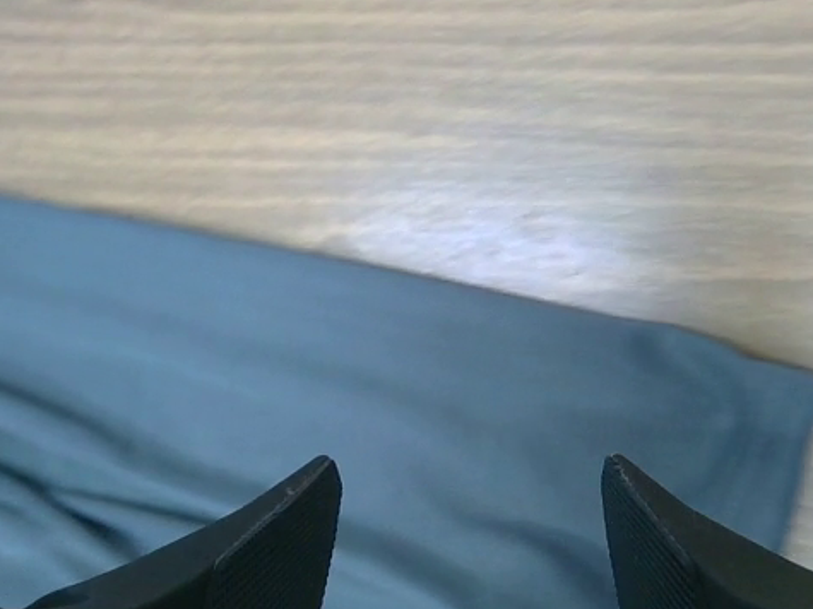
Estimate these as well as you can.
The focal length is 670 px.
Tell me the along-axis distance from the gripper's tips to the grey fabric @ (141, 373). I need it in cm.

Approx. 10.5 centimeters.

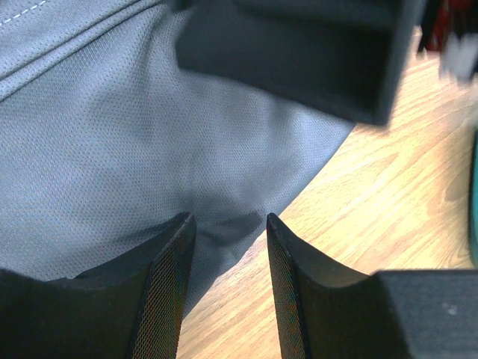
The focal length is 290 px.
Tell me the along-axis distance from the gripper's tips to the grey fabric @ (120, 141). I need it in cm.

Approx. 1.4 centimeters.

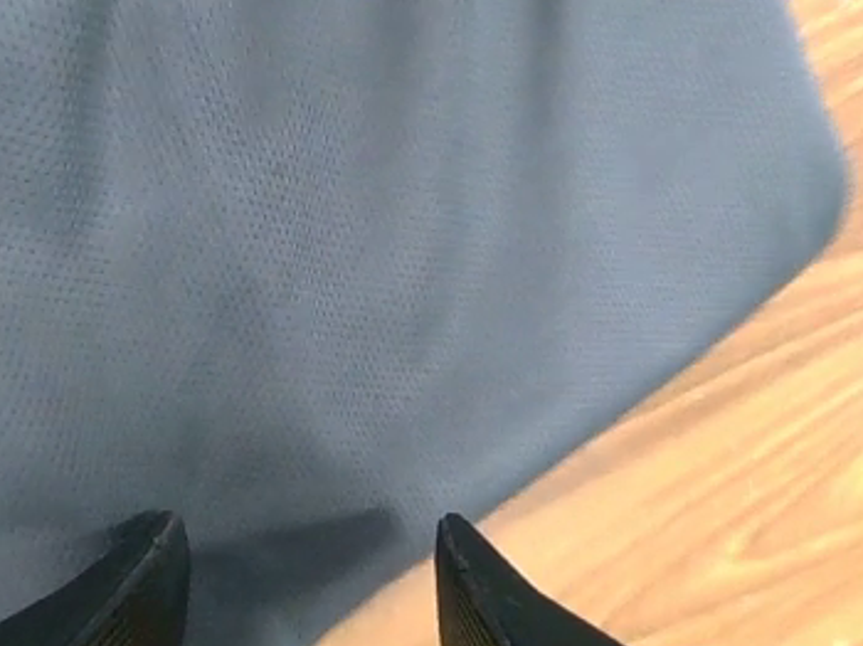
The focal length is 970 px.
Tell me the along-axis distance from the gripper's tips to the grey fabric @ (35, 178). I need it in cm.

Approx. 2.5 centimeters.

